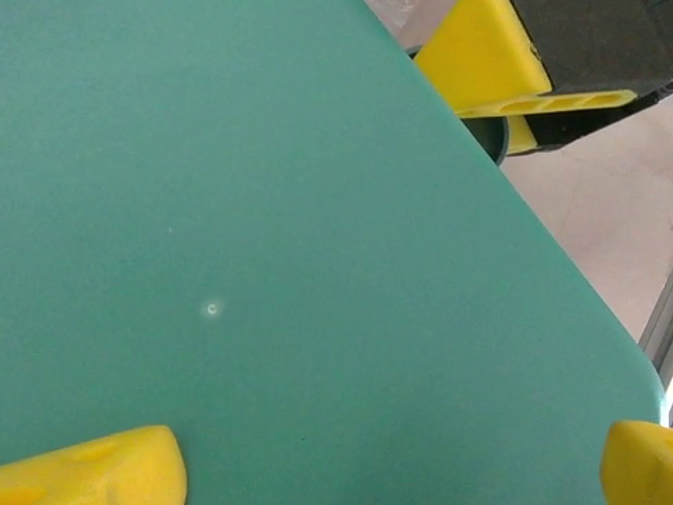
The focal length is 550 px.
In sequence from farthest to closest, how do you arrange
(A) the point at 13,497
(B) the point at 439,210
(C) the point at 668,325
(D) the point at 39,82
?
(C) the point at 668,325 > (B) the point at 439,210 > (D) the point at 39,82 > (A) the point at 13,497

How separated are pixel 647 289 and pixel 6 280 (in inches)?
14.04

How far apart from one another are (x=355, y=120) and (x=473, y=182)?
0.03 m

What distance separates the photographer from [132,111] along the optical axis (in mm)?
101

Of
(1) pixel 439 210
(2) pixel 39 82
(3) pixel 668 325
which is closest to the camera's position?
(2) pixel 39 82

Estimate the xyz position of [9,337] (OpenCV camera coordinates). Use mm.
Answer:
(-52, 13, 90)

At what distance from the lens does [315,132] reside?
111mm

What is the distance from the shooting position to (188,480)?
0.302 ft

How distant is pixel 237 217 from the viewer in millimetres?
103

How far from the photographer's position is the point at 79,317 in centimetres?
9.3

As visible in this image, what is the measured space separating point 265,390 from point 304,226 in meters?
0.03

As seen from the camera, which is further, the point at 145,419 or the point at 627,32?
the point at 627,32

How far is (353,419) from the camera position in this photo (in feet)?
0.34

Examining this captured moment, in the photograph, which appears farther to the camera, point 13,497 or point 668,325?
point 668,325

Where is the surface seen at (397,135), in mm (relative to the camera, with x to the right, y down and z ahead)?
(13, -26, 118)

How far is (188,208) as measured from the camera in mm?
100

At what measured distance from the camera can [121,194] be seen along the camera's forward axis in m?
0.10

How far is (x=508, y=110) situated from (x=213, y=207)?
90 millimetres

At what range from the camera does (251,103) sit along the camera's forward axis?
4.24 inches

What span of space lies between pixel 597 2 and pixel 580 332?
8.1 centimetres

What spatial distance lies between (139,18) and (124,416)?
7.2 cm

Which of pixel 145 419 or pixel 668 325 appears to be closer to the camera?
pixel 145 419

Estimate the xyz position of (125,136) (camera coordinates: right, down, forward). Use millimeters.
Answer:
(-37, -21, 99)
